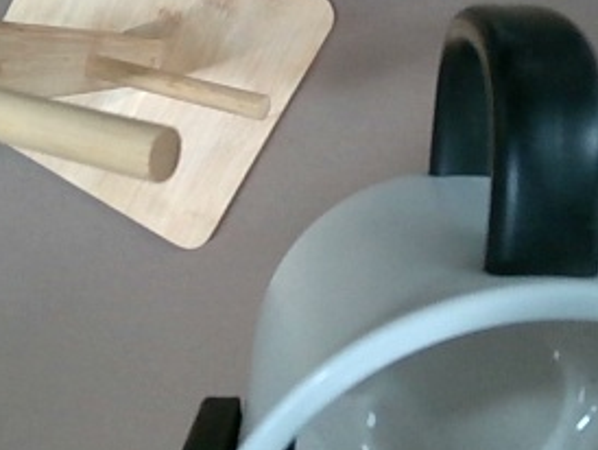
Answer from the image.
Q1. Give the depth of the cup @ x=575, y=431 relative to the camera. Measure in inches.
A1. 7.8 inches

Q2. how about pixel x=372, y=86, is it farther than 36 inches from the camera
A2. nope

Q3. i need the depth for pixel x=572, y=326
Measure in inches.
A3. 7.6 inches

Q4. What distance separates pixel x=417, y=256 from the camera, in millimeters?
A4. 135 millimeters

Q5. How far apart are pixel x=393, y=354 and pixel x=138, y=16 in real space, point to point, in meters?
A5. 0.382 meters

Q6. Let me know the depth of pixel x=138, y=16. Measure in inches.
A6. 18.0 inches

